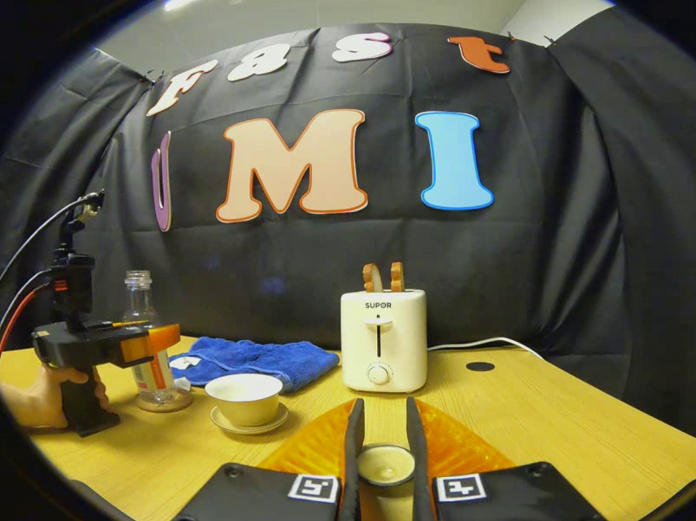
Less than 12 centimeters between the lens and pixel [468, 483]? Yes
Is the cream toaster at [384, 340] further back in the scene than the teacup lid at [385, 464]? Yes
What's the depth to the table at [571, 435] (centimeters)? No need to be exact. 16 centimeters
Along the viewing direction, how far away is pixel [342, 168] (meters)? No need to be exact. 0.62 meters
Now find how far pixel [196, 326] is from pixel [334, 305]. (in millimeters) 432 millimeters
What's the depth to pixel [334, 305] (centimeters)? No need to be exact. 63 centimeters
